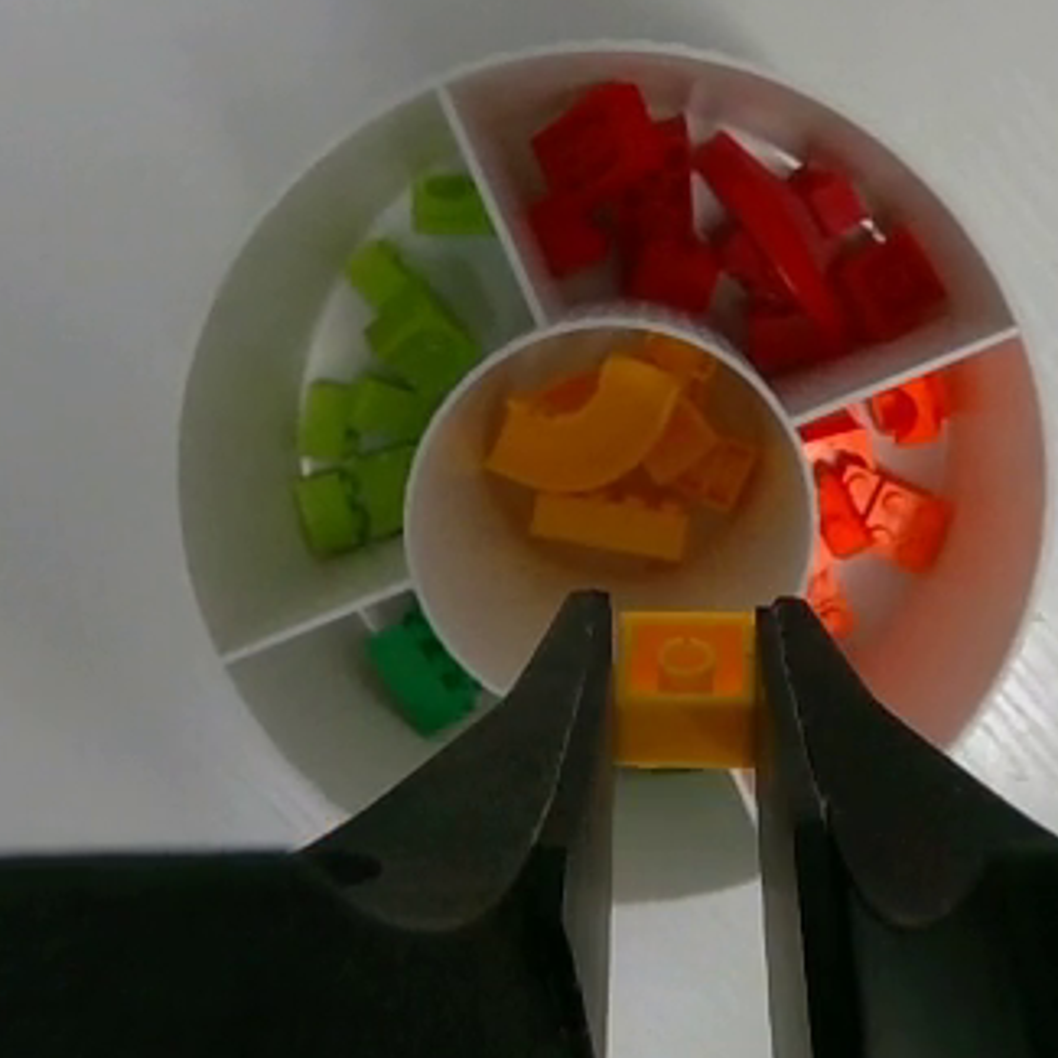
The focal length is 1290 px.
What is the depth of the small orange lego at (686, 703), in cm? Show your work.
True size ≈ 1.5 cm
Opposite edges: (686, 613), (686, 766)
Apparent size = 766 − 613 = 153 px
Distance from the camera = focal length × true size / apparent size = 1290 × 1.5 / 153 = 12.6 cm
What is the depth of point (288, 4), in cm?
28.8
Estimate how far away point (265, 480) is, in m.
0.252
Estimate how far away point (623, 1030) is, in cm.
32.8
